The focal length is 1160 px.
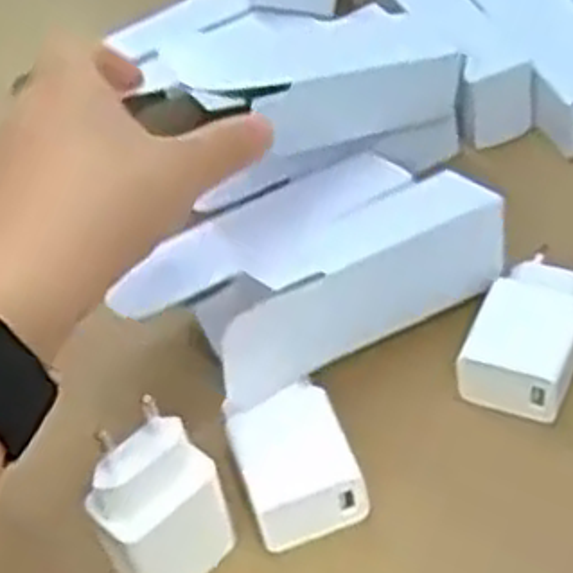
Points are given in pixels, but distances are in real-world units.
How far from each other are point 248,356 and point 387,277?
0.063 m

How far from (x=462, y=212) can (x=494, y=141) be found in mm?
115

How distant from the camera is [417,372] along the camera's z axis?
1.474 ft

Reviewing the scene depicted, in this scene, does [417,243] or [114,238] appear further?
[417,243]

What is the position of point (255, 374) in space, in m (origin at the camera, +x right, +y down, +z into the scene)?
(-0.011, 0.032, 0.426)

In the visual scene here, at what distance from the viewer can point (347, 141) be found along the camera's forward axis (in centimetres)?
52.0

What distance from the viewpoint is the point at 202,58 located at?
552 mm

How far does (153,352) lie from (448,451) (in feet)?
0.427

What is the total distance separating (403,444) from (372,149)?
5.64 inches

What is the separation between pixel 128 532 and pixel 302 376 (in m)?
0.092

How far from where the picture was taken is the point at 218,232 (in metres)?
0.489

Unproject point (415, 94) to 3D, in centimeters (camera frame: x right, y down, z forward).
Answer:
(5.8, -8.6, 51.5)

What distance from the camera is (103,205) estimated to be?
0.379m

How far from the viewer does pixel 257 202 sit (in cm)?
50.2

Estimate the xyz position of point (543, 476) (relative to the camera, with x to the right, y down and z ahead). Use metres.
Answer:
(0.095, 0.071, 0.429)

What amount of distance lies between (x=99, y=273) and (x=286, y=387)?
0.298 feet

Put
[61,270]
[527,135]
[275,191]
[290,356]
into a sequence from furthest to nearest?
[527,135], [275,191], [290,356], [61,270]

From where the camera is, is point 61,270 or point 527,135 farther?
point 527,135

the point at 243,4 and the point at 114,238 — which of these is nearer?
the point at 114,238

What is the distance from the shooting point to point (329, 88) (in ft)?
1.661

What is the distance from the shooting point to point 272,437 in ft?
1.371

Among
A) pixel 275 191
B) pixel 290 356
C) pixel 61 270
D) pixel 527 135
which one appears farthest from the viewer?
pixel 527 135

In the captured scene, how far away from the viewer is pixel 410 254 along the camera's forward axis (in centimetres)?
44.3
